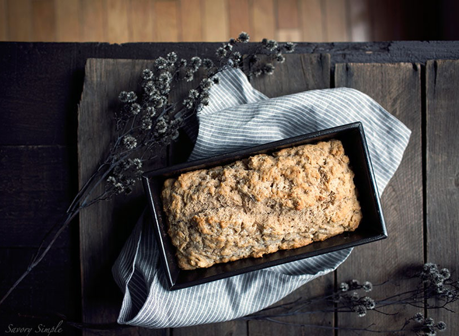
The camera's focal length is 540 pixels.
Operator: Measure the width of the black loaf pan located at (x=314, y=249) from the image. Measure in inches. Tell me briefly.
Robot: About 5.2 inches, judging by the image.
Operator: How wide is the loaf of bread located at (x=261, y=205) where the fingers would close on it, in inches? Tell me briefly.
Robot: About 4.2 inches.
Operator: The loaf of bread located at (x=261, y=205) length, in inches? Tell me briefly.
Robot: Around 8.2 inches long.
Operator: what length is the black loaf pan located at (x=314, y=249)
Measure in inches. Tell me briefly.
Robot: I make the black loaf pan located at (x=314, y=249) about 9.8 inches.
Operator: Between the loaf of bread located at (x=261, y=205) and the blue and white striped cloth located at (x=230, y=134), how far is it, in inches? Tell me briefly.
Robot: Looks like 4.0 inches.
